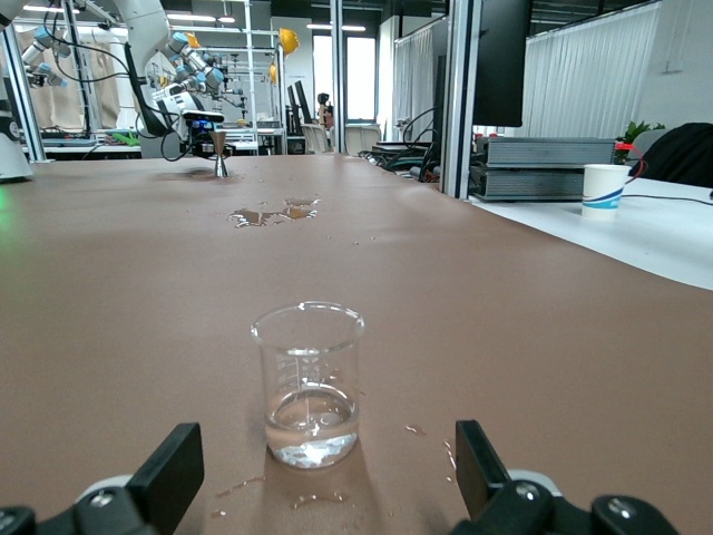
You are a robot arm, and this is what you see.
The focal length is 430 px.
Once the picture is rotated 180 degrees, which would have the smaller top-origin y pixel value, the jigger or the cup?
the cup
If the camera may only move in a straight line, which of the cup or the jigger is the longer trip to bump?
the jigger
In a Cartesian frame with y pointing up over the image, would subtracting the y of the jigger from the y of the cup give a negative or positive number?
negative
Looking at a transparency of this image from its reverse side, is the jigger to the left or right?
right
